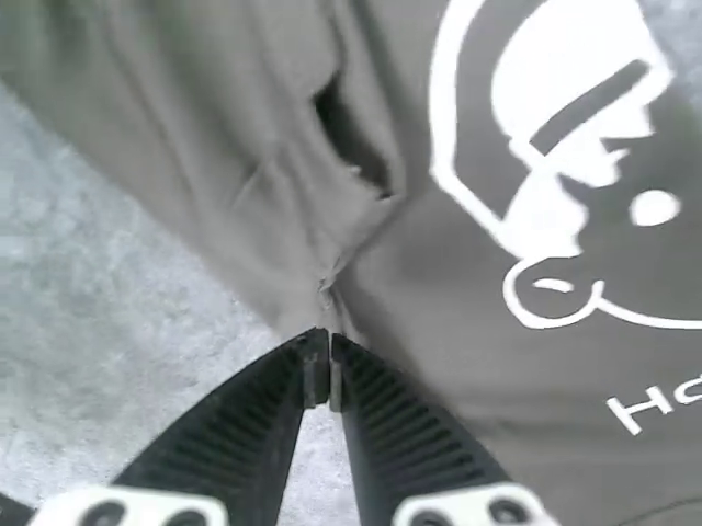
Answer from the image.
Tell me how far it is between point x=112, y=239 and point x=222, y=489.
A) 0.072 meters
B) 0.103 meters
B) 0.103 meters
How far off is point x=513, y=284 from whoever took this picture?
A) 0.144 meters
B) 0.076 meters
A) 0.144 meters
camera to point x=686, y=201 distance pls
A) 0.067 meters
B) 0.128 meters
B) 0.128 meters
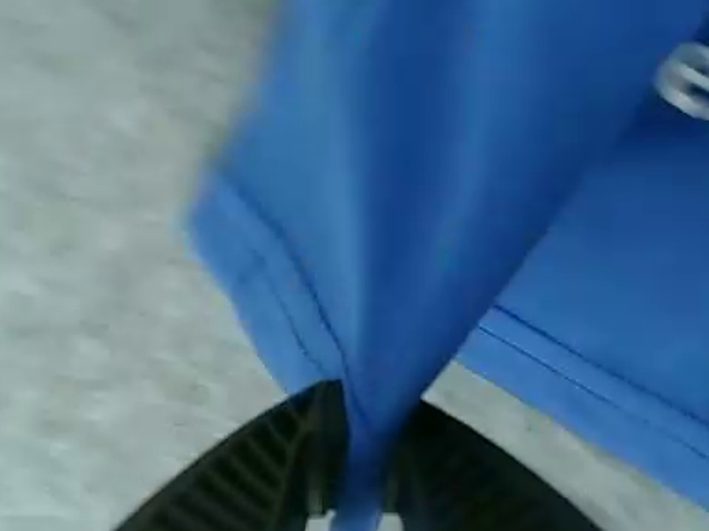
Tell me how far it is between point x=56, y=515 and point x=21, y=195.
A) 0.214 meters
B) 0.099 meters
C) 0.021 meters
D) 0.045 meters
B) 0.099 meters
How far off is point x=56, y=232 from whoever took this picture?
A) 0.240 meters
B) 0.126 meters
A) 0.240 meters
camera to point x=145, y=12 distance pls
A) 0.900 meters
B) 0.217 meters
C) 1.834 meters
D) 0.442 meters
B) 0.217 meters
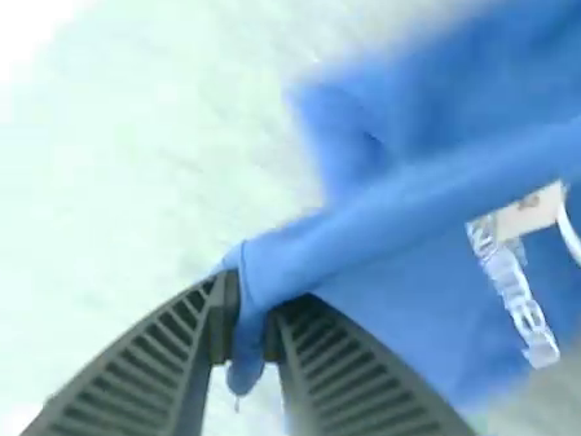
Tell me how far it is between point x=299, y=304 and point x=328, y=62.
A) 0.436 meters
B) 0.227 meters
B) 0.227 meters
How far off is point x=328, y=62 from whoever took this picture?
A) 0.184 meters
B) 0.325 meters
B) 0.325 meters
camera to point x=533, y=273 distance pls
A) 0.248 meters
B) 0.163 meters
A) 0.248 meters
